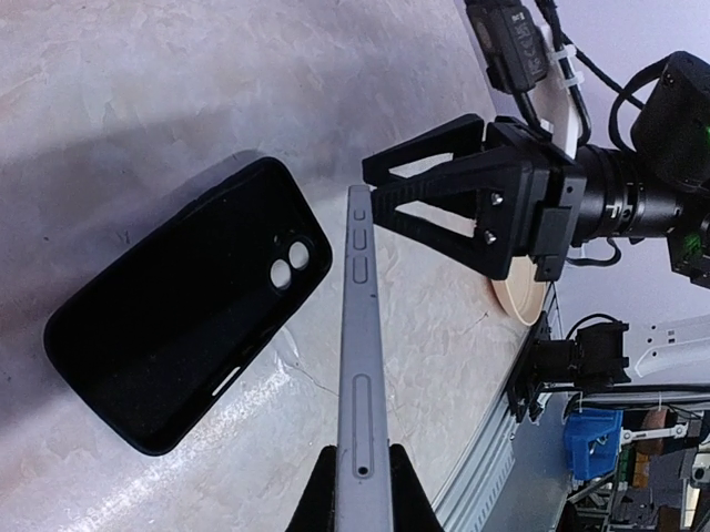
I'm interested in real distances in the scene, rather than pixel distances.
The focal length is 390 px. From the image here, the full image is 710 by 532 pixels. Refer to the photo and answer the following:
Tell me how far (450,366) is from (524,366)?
0.193 metres

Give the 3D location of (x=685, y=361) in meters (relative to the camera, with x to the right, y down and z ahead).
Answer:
(0.407, 0.118, 0.355)

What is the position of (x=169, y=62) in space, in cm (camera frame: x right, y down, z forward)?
(-9.7, -10.6, 16.8)

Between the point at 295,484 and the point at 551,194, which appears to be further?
the point at 295,484

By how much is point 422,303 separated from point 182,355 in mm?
205

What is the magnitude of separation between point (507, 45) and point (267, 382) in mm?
205

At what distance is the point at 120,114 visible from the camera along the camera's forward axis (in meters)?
0.149

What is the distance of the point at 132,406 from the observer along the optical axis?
0.140 m

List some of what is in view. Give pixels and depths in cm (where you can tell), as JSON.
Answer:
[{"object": "matte black phone case", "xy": [189, 305], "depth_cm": 16.7}, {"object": "slim grey phone", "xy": [361, 366]}]

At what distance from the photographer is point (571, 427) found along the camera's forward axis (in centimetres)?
68.8

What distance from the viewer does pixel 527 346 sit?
507 millimetres

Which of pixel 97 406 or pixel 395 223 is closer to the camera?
pixel 97 406

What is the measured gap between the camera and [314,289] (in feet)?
0.727

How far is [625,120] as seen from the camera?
0.487m

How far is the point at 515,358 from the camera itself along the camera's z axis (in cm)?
48.1

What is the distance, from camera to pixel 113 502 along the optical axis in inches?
4.94

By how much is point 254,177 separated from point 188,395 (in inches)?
4.49

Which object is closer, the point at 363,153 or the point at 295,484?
the point at 295,484
